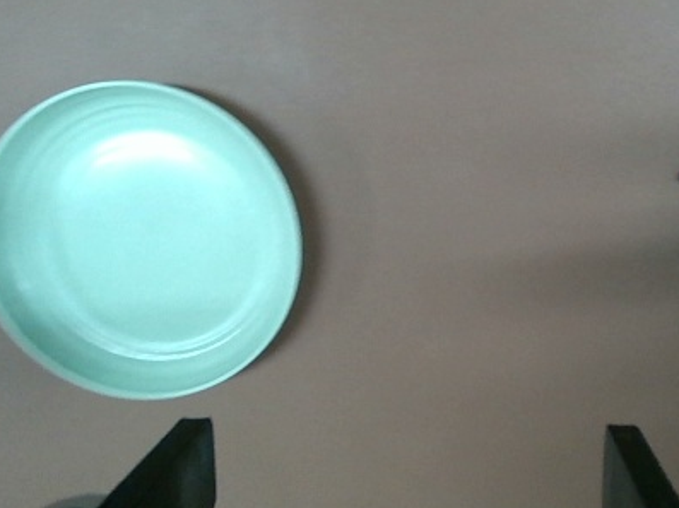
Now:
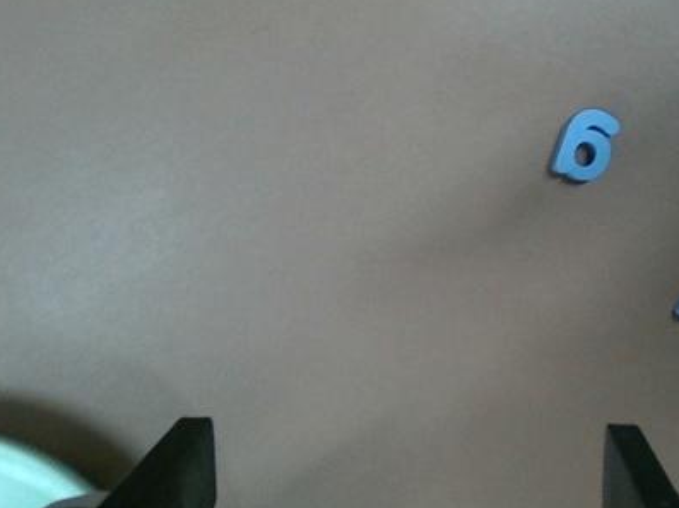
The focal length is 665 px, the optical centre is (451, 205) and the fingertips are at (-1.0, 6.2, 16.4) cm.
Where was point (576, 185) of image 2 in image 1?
out of view
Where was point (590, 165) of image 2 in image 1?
out of view
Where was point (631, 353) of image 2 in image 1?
[661, 321]
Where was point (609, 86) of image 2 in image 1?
out of view
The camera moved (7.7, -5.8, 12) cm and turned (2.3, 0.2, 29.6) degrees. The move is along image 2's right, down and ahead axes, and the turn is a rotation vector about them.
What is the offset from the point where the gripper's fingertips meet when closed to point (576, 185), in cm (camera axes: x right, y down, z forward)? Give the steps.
Same point in image 1: out of view, so can't triangulate
Depth ≈ 31.5 cm
Right of the camera = (x − centre x) × depth / focal length = (576 − 451) × 31.5 / 665 = 5.9 cm
Down from the camera = (y − centre y) × depth / focal length = (185 − 205) × 31.5 / 665 = -0.9 cm
From the fingertips = (right, down, depth) − fingertips = (5.9, -0.9, 31.5) − (-1.0, 6.2, 16.4) = (6.9, -7.1, 15.1) cm
Is that point where the fingertips would close? no
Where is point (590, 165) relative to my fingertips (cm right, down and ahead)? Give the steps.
Same point in image 1: out of view, so can't triangulate
Depth ≈ 30.8 cm
Right of the camera = (x − centre x) × depth / focal length = (590 − 451) × 30.8 / 665 = 6.4 cm
Down from the camera = (y − centre y) × depth / focal length = (165 − 205) × 30.8 / 665 = -1.9 cm
From the fingertips = (right, down, depth) − fingertips = (6.4, -1.9, 30.8) − (-1.0, 6.2, 16.4) = (7.4, -8.1, 14.4) cm
Is that point where the fingertips would close? no
